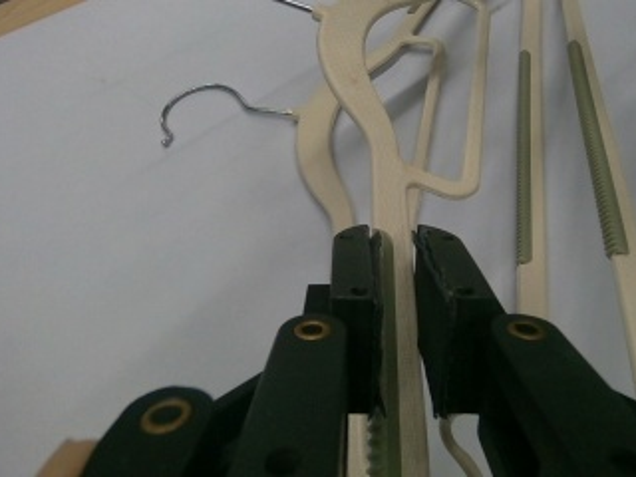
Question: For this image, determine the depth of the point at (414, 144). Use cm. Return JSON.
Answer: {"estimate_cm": 22.4}

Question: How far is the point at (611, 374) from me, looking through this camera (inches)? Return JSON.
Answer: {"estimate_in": 6.0}

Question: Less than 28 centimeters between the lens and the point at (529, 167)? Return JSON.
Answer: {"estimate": true}

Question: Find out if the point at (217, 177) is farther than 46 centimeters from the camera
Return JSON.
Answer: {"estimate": false}

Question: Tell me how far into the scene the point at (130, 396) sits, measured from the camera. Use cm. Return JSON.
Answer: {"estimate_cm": 17.1}

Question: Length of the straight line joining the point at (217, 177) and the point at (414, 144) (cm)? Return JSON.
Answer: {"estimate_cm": 10.4}

